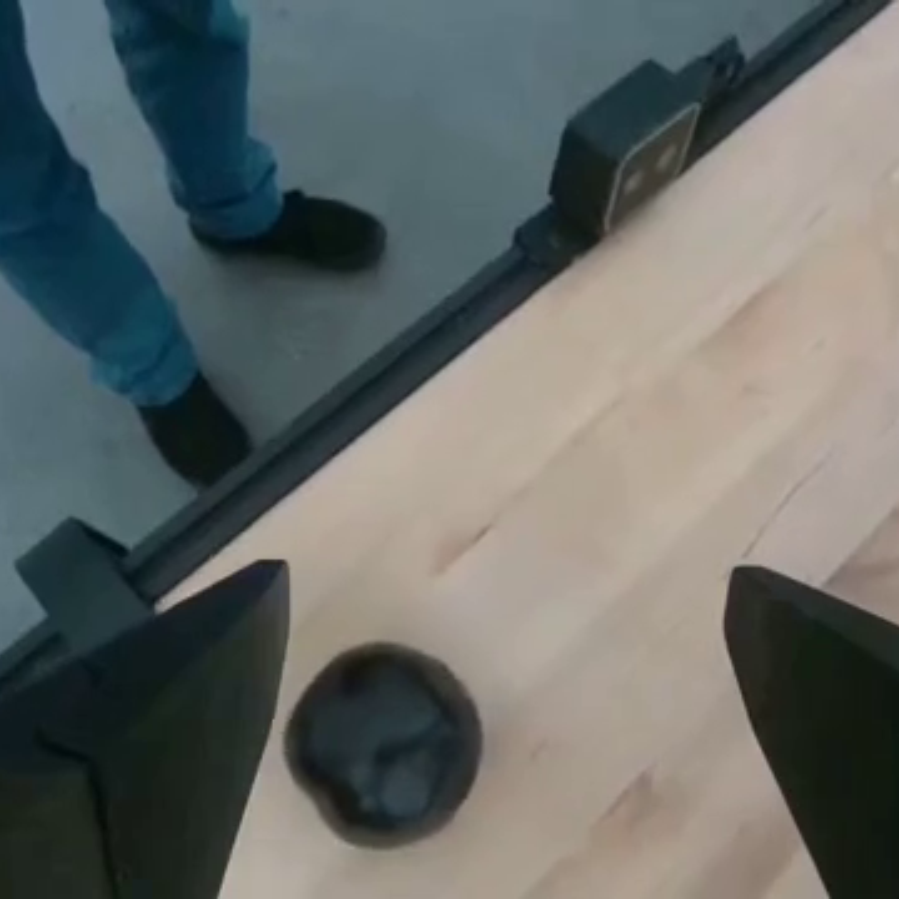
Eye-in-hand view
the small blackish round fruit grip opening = 5 cm
